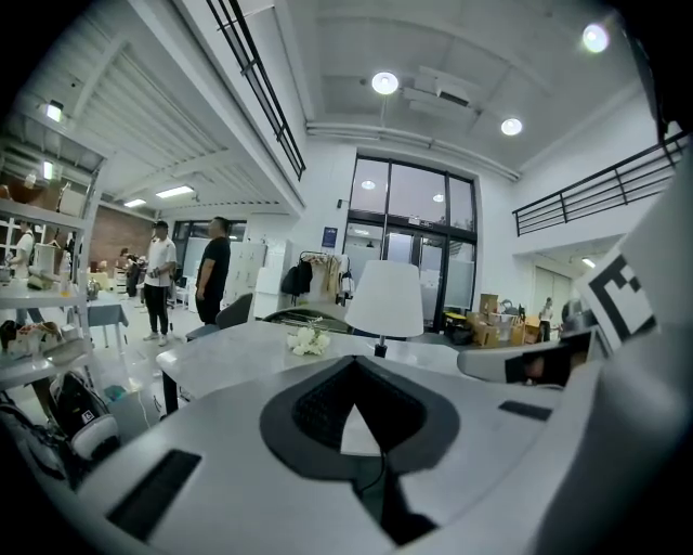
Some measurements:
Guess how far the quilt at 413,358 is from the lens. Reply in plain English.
I don't see any quilt in this image.
